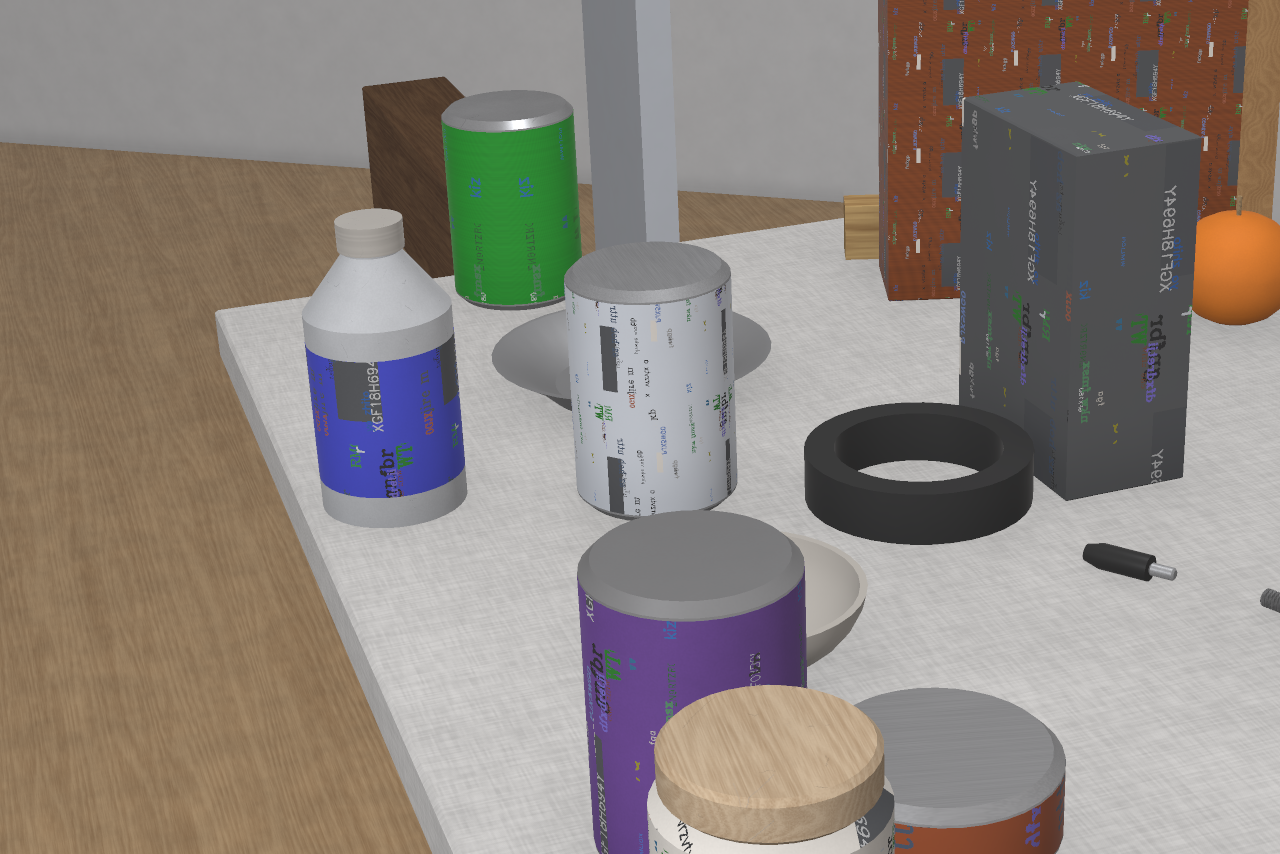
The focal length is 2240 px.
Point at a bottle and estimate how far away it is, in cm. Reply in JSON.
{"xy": [383, 381], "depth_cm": 98.2}
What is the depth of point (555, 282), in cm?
126.2
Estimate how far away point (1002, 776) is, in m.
0.734
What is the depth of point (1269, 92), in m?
3.031
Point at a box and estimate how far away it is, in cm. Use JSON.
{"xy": [1079, 281], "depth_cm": 96.2}
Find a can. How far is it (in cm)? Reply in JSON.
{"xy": [969, 773], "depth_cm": 73.6}
